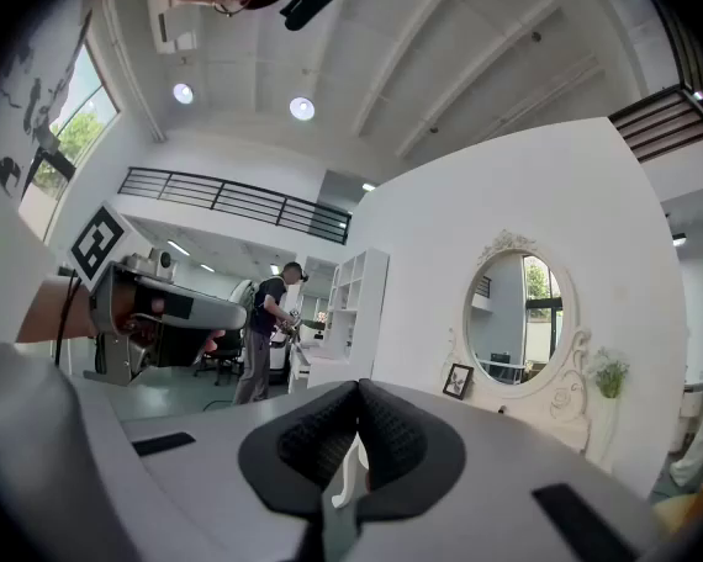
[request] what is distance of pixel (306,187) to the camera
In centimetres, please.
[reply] 412.8 cm
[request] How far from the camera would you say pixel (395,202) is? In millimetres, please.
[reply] 2188 mm
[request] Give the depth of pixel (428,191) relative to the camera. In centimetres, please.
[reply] 154.2 cm
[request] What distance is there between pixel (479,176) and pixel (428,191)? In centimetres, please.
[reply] 57.3 cm
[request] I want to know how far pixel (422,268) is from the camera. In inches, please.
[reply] 54.8 in
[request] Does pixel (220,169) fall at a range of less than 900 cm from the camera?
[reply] yes
